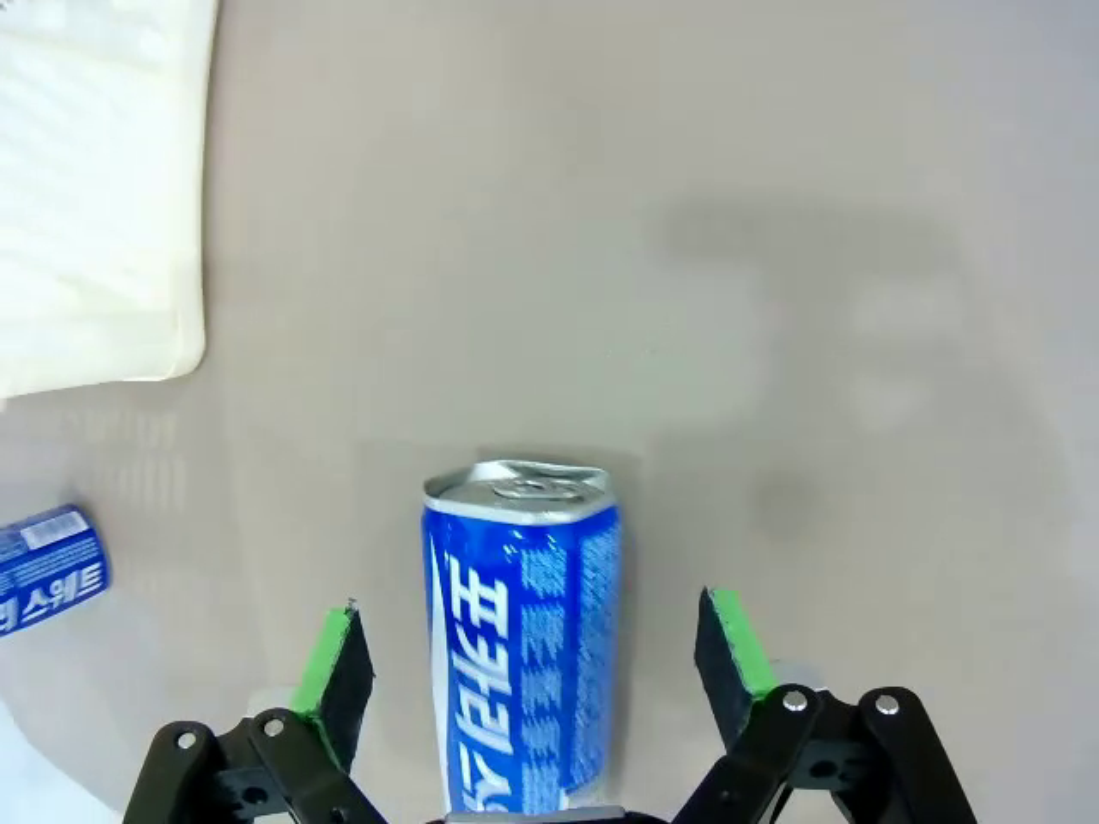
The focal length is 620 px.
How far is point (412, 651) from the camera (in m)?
0.212
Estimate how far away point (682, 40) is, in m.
0.148
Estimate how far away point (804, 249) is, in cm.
15.2
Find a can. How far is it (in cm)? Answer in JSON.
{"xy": [521, 533], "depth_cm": 13.9}
